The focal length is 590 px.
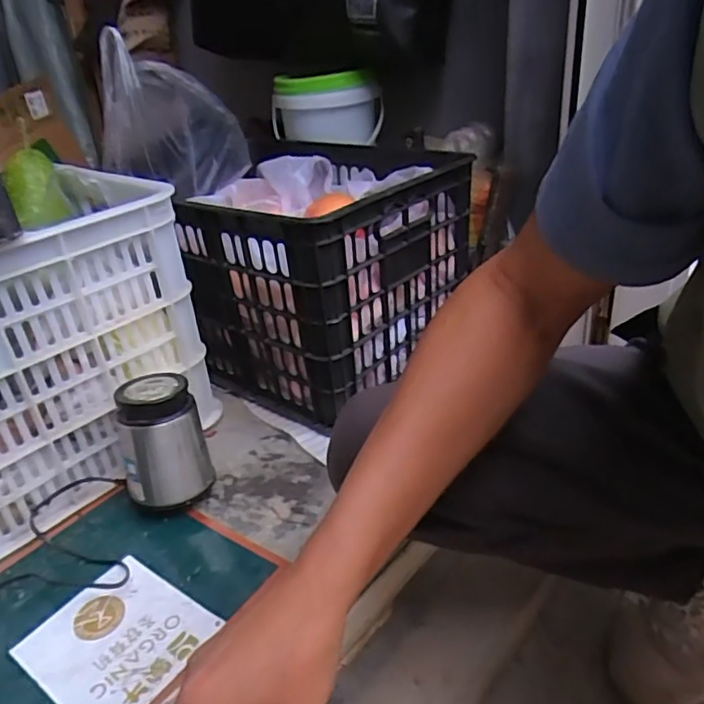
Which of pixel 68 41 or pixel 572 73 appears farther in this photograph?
pixel 68 41

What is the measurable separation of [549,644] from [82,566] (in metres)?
0.487

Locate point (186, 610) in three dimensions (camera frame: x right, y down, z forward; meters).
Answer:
(-0.156, 0.244, 0.553)

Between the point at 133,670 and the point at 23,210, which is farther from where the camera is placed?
the point at 23,210

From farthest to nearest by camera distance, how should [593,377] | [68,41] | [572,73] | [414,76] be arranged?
[68,41]
[414,76]
[572,73]
[593,377]

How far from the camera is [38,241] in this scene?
559 millimetres

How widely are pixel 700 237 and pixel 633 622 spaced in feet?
1.605

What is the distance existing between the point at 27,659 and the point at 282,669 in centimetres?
35.3

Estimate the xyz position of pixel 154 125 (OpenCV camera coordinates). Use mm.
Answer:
(-292, -334, 866)

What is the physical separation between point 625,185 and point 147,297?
1.819 feet

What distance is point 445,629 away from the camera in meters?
0.548

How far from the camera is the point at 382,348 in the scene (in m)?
0.795

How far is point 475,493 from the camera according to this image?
422 mm

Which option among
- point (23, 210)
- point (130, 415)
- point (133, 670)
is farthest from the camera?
point (23, 210)

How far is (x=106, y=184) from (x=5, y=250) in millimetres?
222

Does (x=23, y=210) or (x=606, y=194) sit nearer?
(x=606, y=194)

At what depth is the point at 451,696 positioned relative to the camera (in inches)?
19.77

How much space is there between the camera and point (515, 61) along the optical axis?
0.769 meters

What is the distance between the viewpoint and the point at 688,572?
1.744ft

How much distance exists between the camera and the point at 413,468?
35.3 cm

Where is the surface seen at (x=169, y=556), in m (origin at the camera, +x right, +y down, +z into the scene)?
(-0.193, 0.216, 0.620)

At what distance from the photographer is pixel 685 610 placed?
548 millimetres

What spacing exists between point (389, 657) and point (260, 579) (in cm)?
14.0
